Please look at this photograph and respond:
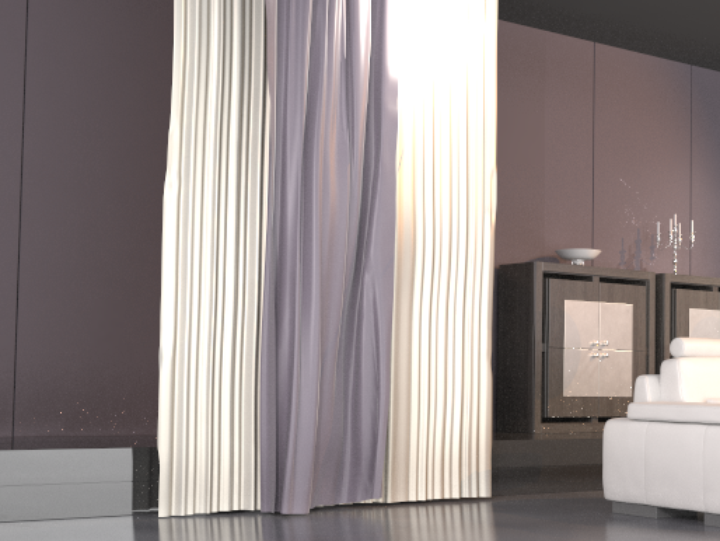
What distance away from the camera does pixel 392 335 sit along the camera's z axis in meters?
6.15

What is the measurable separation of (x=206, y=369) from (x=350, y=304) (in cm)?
82

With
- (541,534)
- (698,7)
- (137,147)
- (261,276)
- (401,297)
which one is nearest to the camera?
(541,534)

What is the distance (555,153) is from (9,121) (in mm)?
3728

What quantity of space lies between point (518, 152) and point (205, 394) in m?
3.46

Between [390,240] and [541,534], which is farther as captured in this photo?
[390,240]

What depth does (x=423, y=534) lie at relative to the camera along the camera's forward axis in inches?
196

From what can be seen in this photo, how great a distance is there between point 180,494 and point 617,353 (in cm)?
361

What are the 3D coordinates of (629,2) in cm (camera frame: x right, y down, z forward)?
(169, -168, 776)

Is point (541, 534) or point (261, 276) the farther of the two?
point (261, 276)

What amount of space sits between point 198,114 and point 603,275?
11.2ft

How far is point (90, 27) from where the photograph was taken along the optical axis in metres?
6.63

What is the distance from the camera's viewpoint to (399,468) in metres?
6.15

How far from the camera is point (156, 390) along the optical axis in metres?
6.71

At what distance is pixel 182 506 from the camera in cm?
547

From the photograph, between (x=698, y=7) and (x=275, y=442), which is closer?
(x=275, y=442)

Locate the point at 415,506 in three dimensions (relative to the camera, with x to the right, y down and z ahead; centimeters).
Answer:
(27, 116, 606)

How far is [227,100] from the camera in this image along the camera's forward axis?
574 cm

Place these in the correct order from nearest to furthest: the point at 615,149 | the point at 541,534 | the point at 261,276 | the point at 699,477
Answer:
the point at 541,534 → the point at 699,477 → the point at 261,276 → the point at 615,149

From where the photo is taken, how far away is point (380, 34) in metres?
6.09

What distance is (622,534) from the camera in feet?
16.6

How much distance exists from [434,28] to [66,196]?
2.09 meters

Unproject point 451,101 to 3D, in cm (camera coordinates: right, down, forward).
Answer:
(48, -88, 649)
